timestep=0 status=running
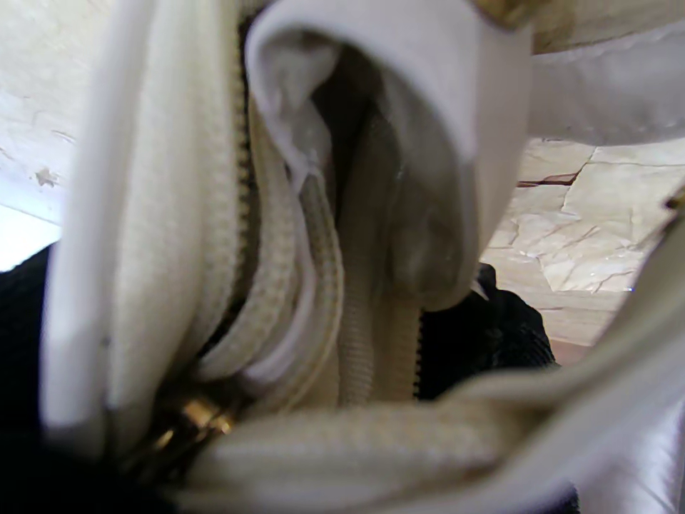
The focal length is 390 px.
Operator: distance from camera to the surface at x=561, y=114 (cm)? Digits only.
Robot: 10.9
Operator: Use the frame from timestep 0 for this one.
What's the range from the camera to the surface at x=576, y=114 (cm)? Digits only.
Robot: 10.7
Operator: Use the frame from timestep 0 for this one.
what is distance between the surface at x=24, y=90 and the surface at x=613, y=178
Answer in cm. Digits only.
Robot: 25.4
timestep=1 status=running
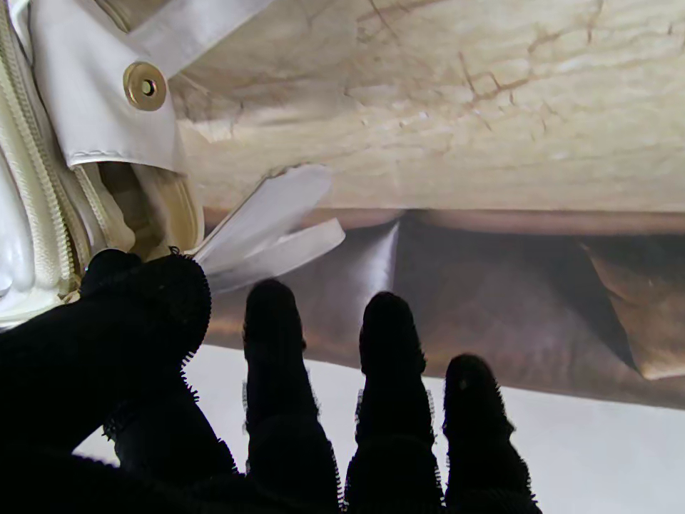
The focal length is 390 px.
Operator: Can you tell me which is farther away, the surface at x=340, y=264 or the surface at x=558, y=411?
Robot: surface at x=340, y=264
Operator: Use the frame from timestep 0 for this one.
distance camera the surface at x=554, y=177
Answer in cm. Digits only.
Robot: 13.7
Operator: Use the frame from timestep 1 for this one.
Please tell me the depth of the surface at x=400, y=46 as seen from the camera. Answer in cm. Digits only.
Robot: 19.0
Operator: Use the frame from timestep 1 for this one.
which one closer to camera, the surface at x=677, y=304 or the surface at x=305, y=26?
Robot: surface at x=305, y=26
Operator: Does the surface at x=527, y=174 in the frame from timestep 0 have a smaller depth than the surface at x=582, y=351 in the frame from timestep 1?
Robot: yes
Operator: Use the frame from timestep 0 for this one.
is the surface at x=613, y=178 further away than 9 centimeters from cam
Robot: yes
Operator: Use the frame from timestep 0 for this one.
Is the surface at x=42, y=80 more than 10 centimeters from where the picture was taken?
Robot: yes
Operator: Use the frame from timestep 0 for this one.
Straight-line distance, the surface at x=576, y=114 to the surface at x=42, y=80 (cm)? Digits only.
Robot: 21.0
